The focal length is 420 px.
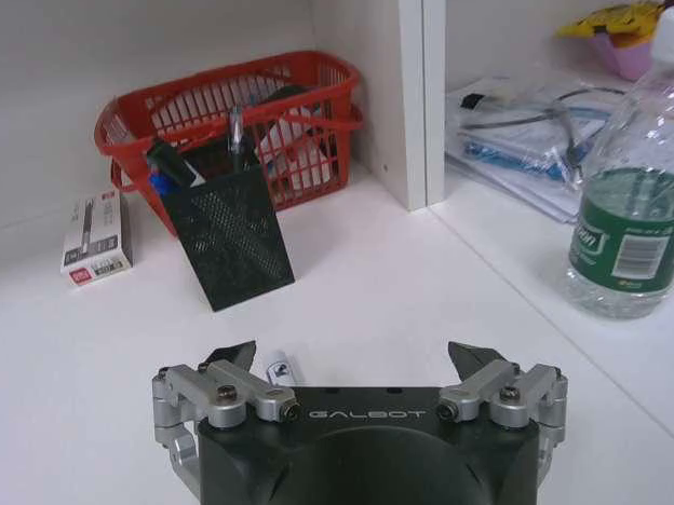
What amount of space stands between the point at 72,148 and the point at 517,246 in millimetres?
499

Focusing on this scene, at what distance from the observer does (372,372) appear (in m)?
0.278

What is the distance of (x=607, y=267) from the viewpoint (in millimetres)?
257

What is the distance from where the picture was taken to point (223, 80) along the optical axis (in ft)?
1.644

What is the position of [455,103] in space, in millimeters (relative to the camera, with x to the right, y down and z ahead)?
(151, -191, 539)

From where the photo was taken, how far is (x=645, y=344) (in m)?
0.264

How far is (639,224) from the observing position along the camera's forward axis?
0.232m

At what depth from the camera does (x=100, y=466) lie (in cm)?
25.2

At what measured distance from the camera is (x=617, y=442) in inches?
8.74

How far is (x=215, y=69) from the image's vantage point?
1.619 ft

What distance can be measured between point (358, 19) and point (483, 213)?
0.691ft

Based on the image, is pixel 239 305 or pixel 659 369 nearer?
pixel 659 369

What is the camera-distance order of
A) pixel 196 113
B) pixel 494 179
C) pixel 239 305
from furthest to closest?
pixel 196 113, pixel 494 179, pixel 239 305

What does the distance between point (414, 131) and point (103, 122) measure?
29.8 centimetres

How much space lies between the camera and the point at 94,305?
1.219 feet

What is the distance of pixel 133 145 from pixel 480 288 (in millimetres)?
301

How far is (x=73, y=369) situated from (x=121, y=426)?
0.078 m

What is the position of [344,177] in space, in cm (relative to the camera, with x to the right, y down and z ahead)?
(0.8, -8.1, 45.6)

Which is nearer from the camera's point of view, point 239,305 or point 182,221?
point 182,221

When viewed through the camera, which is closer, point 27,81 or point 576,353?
point 576,353

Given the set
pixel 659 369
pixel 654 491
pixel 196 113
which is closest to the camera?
pixel 654 491

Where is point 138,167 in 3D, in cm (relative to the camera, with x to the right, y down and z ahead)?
(-17.3, -7.4, 36.5)

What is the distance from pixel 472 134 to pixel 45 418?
43.8cm
